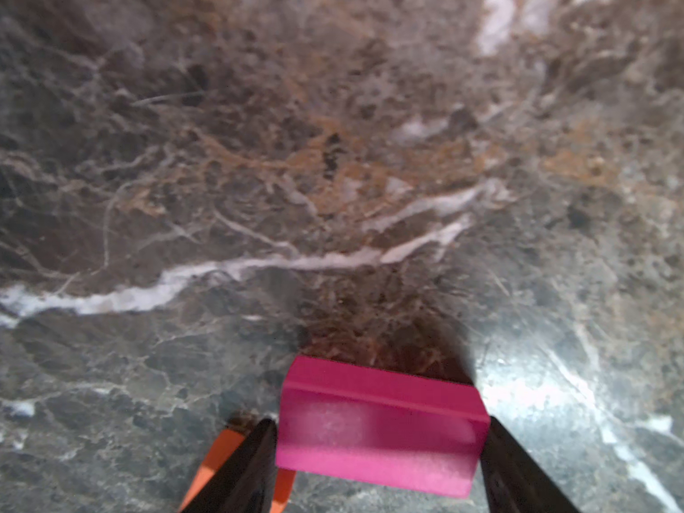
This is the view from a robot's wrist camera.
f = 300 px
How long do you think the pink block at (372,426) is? approx. 5.9cm
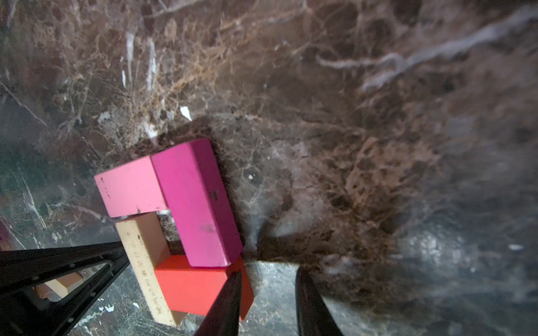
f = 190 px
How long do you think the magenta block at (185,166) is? approx. 5.9cm
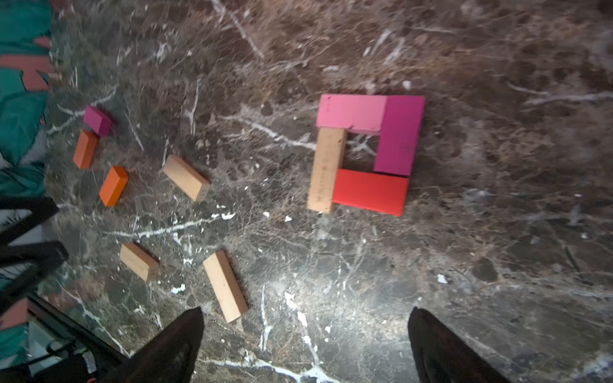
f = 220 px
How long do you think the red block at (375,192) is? approx. 6.0cm
